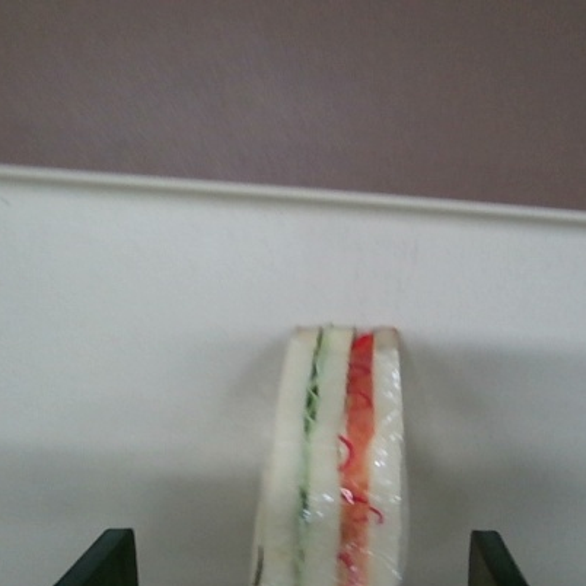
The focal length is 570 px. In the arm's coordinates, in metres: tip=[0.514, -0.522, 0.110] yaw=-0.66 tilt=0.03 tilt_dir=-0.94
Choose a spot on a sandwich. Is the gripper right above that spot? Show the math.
Sandwich: at (333, 510)
Going straight down, the gripper lands at: (310, 500)
Offset right in the picture: about 0.007 m
Offset up in the picture: about -0.004 m
Picture right, in the arm's axes = (cos(yaw), sin(yaw)) = (cos(-0.66), sin(-0.66)) = (0.790, -0.613)
Picture up, in the arm's axes = (-sin(yaw), cos(yaw)) = (0.613, 0.790)
Move = offset right * picture right + offset up * picture up = 0.007 * (0.790, -0.613) + (-0.004) * (0.613, 0.790) = (0.003, -0.007) m
Target = tip + move = (0.514, -0.522) + (0.003, -0.007) = (0.517, -0.529) m
Distance to move = sqrt(0.003^2 + (-0.007)^2) = 0.008 m
Lined up (within 0.02 m)? 0.008 < 0.02, so yes
